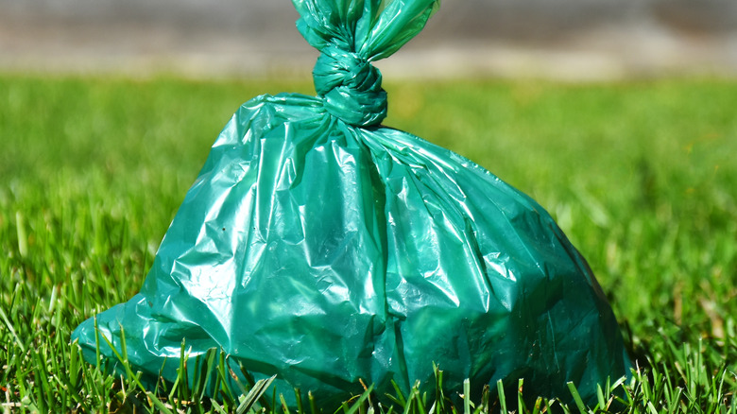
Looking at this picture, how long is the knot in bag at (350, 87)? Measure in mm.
The longest side of the knot in bag at (350, 87) is approximately 24 mm.
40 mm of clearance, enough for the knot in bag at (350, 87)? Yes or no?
Yes.
